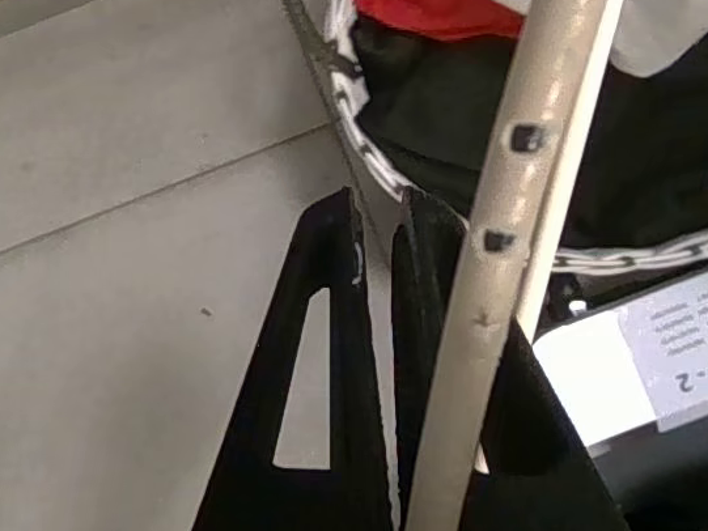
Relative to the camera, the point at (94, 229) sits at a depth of 94 cm.
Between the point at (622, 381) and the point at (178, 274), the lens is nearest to the point at (622, 381).
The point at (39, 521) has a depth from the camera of 90 cm.
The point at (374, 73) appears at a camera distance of 65 cm.
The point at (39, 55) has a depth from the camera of 97 cm.
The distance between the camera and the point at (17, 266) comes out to 94 cm.
